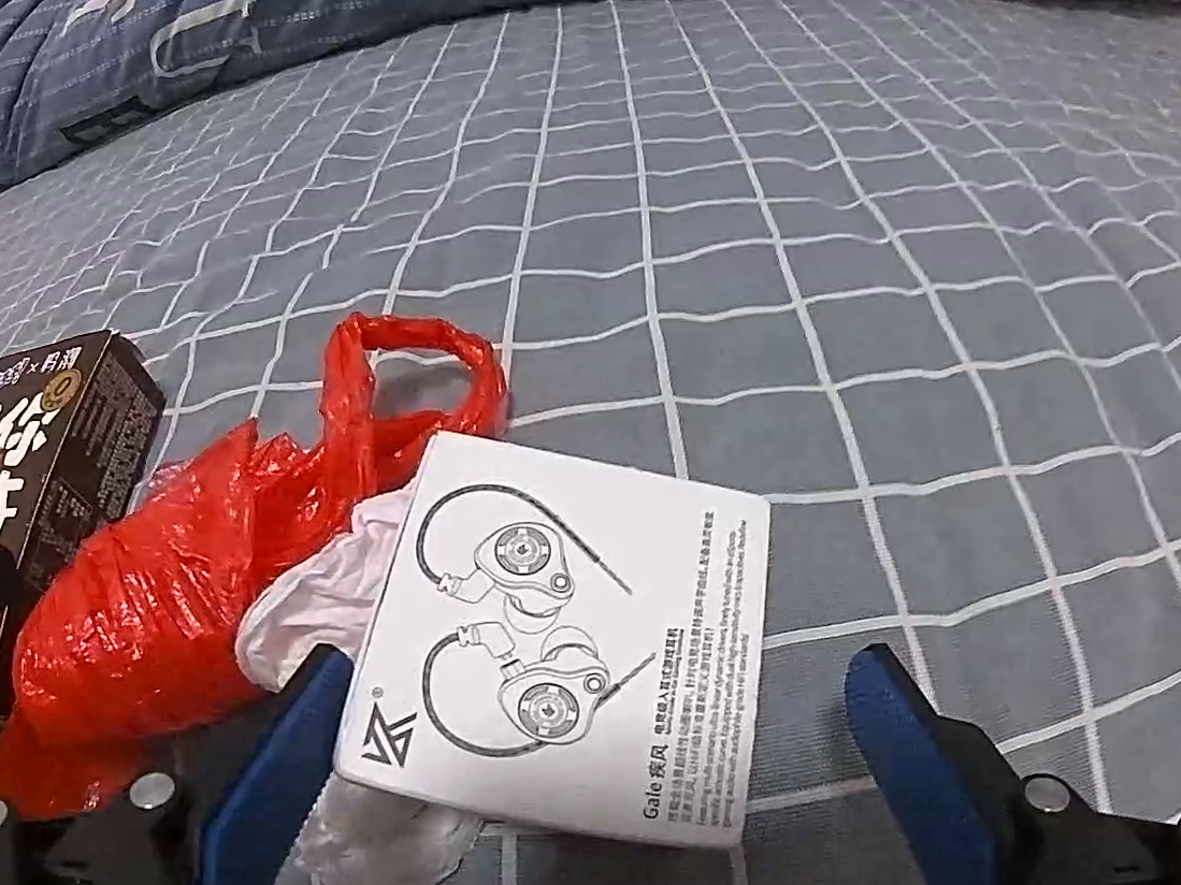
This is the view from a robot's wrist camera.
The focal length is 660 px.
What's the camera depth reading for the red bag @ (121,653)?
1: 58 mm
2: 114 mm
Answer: 2
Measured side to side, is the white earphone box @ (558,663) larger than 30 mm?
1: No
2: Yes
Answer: 2
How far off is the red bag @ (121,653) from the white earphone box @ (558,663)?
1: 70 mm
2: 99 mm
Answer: 2
